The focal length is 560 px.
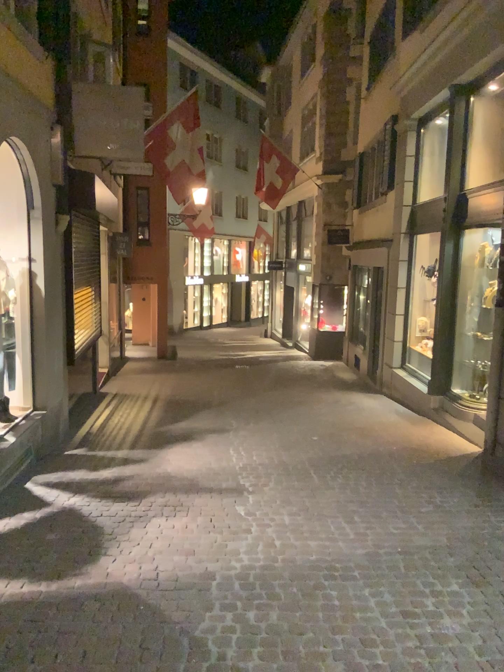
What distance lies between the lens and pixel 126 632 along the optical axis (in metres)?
2.65

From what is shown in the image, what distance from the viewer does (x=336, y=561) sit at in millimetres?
3441

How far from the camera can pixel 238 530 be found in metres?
3.86

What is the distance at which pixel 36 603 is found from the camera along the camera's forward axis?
9.39 ft

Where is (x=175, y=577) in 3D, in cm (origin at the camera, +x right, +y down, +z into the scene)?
(-43, 141, 318)

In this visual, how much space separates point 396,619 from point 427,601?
284mm

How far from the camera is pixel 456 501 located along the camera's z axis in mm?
4539

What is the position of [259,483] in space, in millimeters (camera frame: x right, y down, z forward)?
(77, 1339, 4855)

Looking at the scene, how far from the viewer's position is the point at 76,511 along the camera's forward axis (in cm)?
406

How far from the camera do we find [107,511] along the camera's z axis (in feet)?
13.4

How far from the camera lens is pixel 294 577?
10.6ft

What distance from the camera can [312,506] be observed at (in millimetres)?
4355

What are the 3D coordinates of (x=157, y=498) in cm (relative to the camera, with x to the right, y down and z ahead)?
(-73, 133, 438)

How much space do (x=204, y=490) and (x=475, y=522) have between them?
209 centimetres
